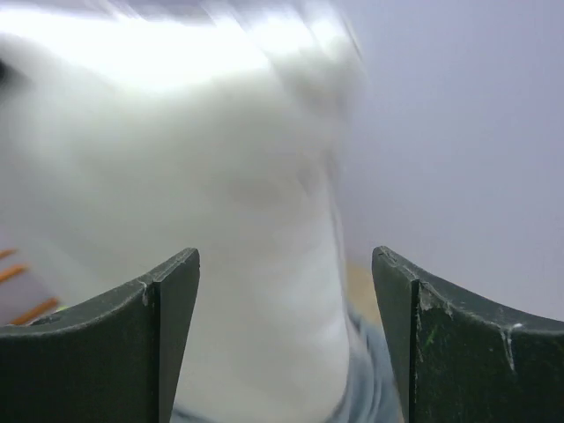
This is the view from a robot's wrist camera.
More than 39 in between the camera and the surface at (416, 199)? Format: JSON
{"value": false}
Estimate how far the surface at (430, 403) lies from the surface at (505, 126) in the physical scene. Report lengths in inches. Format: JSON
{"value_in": 19.6}
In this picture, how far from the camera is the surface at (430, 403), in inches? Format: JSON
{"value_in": 3.5}
